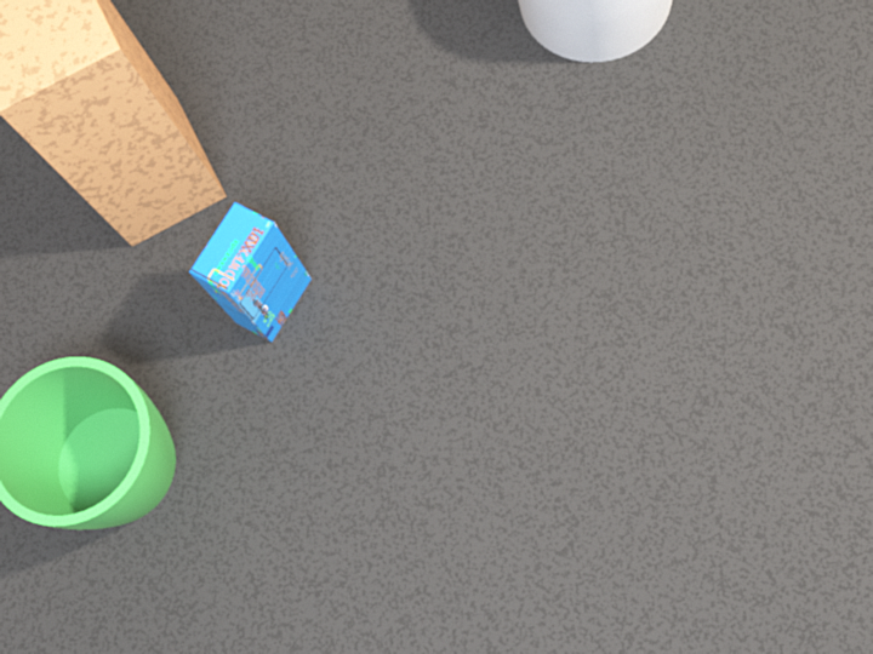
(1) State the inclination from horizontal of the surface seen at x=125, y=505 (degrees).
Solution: 85 deg
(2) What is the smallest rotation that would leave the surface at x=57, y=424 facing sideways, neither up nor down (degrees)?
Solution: 11 deg
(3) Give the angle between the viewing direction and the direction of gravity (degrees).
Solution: 19 deg
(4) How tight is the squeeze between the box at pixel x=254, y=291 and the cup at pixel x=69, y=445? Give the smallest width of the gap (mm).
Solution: 48 mm
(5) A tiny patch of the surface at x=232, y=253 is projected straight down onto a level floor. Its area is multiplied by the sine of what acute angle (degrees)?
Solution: 90 deg
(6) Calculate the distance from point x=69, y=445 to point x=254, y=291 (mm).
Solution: 115 mm
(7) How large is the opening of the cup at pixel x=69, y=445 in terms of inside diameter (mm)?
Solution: 61 mm
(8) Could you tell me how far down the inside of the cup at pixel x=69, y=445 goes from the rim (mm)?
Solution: 47 mm
